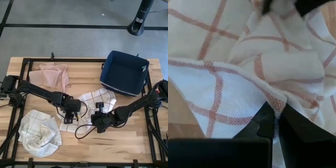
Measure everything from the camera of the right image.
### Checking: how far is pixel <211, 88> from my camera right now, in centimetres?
14.1 cm.

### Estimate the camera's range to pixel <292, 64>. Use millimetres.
146 mm.

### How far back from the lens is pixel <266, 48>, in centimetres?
16.4 cm.

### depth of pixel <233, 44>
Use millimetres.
179 mm.

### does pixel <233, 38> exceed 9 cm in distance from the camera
Yes.

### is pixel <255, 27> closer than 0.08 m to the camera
No.

